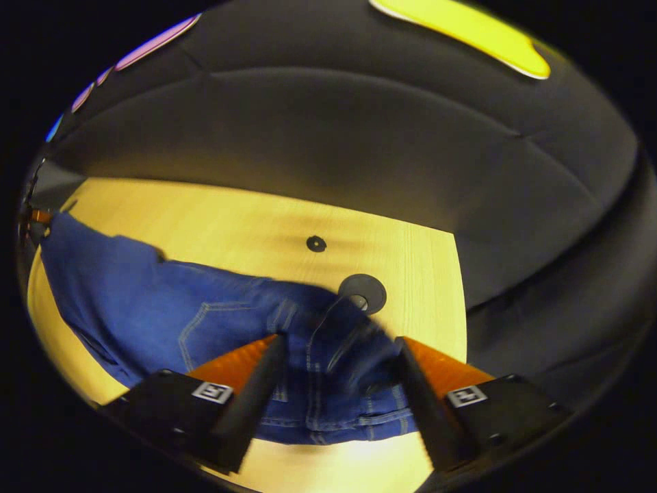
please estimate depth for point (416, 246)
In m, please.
0.324
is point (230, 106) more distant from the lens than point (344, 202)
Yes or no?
No.
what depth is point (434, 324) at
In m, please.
0.254
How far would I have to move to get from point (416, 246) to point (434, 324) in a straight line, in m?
0.138
